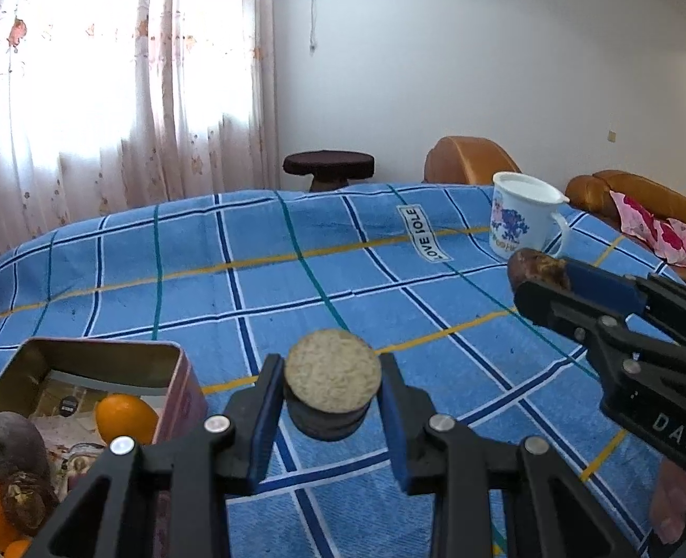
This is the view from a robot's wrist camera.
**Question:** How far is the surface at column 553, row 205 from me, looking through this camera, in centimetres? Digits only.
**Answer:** 31.8

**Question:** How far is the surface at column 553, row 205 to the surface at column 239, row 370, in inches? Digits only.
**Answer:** 14.7

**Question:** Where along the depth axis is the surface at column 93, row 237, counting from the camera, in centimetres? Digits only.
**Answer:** 29.8

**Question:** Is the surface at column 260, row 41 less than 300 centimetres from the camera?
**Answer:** Yes

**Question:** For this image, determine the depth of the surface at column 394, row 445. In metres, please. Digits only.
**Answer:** 0.082

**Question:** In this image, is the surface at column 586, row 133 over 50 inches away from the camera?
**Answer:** Yes

